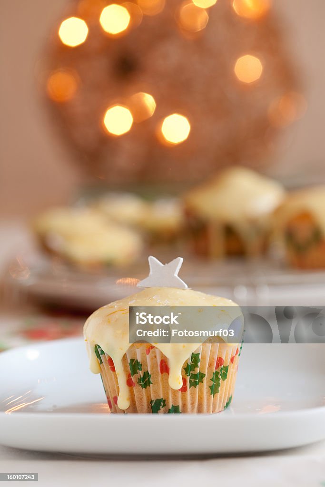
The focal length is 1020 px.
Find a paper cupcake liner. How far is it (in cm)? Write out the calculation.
Pixel: (155, 377)
Edges: (102, 381), (235, 377)
Apparent span = √((235 - 102)² + (381 - 377)²) = 133 px
Real span ≈ 5.7 cm
Distance from the camera = focal length × real span / apparent span = 1020 × 5.7 / 133 = 43.7 cm
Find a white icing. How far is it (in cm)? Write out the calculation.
Pixel: (117, 331)
Edges: (88, 353), (230, 300)
Apparent span = √((230 - 88)² + (353 - 300)²) = 152 px
Real span ≈ 6.5 cm
Distance from the camera = focal length × real span / apparent span = 1020 × 6.5 / 152 = 43.6 cm
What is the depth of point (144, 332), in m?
0.427
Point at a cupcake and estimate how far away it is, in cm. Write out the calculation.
Pixel: (162, 361)
Edges: (88, 318), (234, 385)
Apparent span = √((234 - 88)² + (385 - 318)²) = 161 px
Real span ≈ 7.0 cm
Distance from the camera = focal length × real span / apparent span = 1020 × 7.0 / 161 = 44.3 cm
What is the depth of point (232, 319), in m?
0.444
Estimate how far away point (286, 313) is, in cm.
63.5
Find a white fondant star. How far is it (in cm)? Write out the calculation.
Pixel: (163, 275)
Edges: (138, 282), (178, 273)
Apparent span = √((178 - 138)² + (282 - 273)²) = 41 px
Real span ≈ 1.8 cm
Distance from the camera = focal length × real span / apparent span = 1020 × 1.8 / 41 = 44.8 cm
